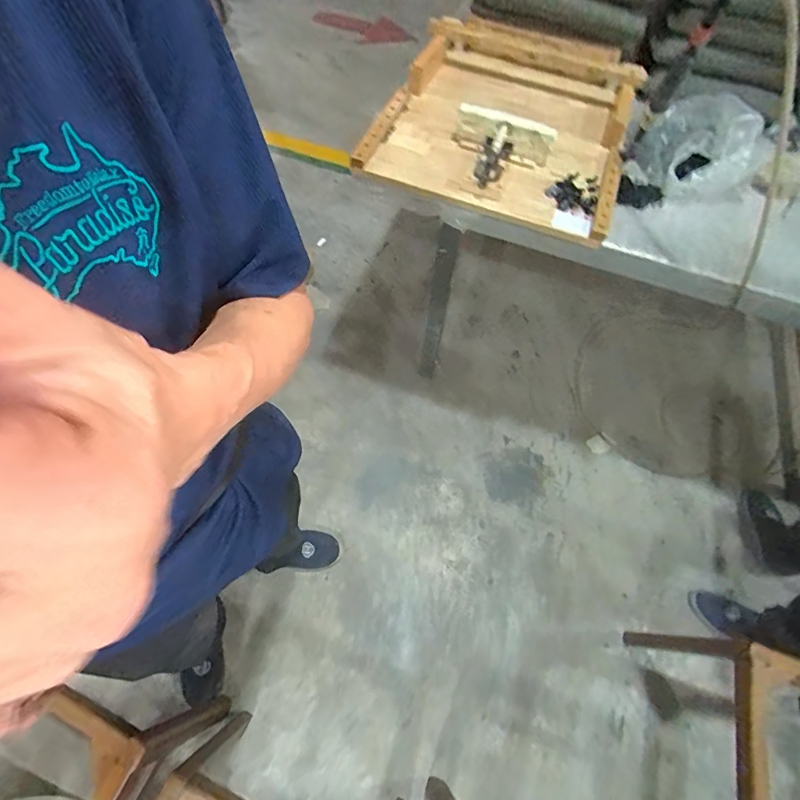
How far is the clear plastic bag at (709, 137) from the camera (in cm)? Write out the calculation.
Opposite edges: (638, 147), (773, 147)
True size ≈ 30.4 cm
Size in pixels = 773 − 638 = 135 px
Focal length ≈ 430 px
Distance = focal length × true size ÷ size in pixels = 430 × 30.4 ÷ 135 = 96.8 cm
